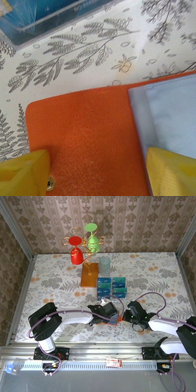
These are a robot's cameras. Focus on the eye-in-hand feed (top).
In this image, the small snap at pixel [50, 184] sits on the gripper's left.
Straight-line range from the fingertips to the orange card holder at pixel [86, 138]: 13 mm.
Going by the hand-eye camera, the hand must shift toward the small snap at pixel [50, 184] down.
